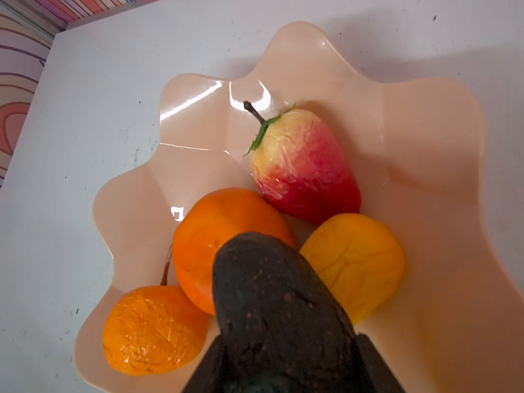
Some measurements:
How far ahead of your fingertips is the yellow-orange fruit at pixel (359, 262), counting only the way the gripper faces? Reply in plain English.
Around 3.5 centimetres to go.
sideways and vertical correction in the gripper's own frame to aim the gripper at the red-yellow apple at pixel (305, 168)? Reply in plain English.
The sideways and vertical offset from the gripper's axis to the red-yellow apple at pixel (305, 168) is 1.1 centimetres to the right and 3.5 centimetres up.
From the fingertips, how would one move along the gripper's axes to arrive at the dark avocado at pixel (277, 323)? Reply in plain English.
0.3 centimetres to the left, 1.6 centimetres up and 0.3 centimetres back, relative to the hand.
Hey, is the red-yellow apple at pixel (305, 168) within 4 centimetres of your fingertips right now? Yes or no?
no
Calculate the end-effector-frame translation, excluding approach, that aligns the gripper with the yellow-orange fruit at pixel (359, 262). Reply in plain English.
3.3 centimetres to the right and 0.8 centimetres up should do it.
